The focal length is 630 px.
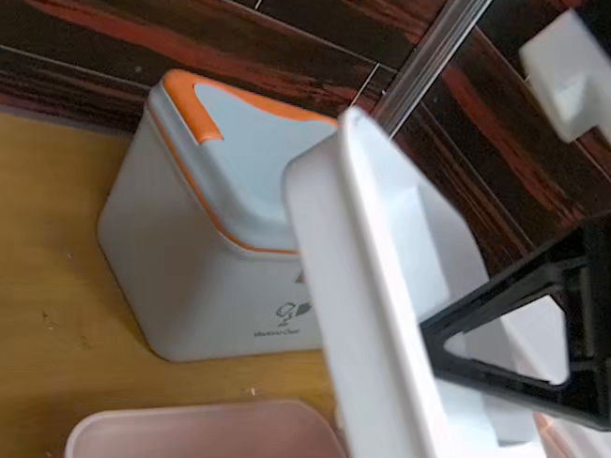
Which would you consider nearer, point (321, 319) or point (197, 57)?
point (321, 319)

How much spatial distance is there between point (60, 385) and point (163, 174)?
157 millimetres

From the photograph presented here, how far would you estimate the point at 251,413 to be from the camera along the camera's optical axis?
32.7cm

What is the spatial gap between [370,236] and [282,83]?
651mm

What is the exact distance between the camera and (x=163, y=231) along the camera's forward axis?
47.7 cm

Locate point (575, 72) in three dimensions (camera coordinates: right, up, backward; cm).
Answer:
(9.3, 4.8, -22.6)

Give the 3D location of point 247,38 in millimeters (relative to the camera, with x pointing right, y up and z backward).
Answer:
(-59, 183, -740)

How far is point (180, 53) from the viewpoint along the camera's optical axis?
70.3 centimetres

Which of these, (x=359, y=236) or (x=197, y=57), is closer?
(x=359, y=236)

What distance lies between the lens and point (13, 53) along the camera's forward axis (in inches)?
24.12

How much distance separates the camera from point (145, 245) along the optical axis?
0.496 m

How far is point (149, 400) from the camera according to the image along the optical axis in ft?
1.513

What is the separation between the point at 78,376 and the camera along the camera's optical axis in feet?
1.451

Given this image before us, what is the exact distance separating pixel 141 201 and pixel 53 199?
0.107 metres

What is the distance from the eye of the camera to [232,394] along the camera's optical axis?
1.689 feet

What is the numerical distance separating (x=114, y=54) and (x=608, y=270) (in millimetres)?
572

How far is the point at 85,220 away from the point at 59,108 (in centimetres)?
15.8

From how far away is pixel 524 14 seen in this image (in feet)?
2.711

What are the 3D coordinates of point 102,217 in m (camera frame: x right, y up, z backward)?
(-0.166, 0.004, -0.545)

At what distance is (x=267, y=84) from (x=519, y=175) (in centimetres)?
32.4
